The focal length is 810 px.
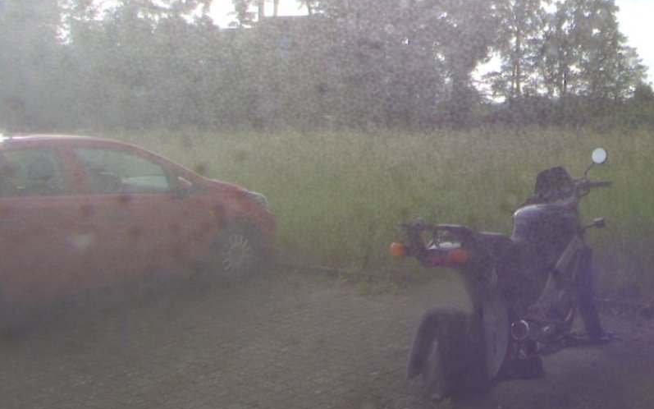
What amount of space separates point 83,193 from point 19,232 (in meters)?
0.61

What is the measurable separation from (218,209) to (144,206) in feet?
2.62

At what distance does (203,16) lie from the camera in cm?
7603

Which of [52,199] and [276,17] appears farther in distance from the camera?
[276,17]

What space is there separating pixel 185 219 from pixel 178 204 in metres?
0.15

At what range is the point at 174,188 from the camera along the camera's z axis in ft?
25.2

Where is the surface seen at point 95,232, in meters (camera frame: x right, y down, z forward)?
(-1.79, 0.19, 6.96)

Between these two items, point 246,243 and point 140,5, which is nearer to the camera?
point 246,243

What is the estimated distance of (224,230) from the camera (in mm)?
7965

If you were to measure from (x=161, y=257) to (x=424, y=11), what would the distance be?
50.7 meters

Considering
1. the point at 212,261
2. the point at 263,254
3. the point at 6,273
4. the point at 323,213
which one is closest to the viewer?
the point at 6,273

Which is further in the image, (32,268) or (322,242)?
(322,242)

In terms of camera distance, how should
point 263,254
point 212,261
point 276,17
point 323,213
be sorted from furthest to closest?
point 276,17 > point 323,213 > point 263,254 > point 212,261

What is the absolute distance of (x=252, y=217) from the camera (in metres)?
8.17

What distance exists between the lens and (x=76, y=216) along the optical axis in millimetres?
6887

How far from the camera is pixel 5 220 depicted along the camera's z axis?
6.47m

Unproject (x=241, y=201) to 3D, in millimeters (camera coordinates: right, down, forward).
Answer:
(-785, -44, 8121)

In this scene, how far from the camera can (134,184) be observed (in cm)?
782

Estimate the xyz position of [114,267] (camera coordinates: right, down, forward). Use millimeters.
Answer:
(-1681, 470, 7150)

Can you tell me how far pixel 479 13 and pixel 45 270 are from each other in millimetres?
50820

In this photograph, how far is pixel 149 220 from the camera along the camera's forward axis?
732 centimetres

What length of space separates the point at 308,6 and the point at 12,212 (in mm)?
65808

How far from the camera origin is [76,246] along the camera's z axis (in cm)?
688
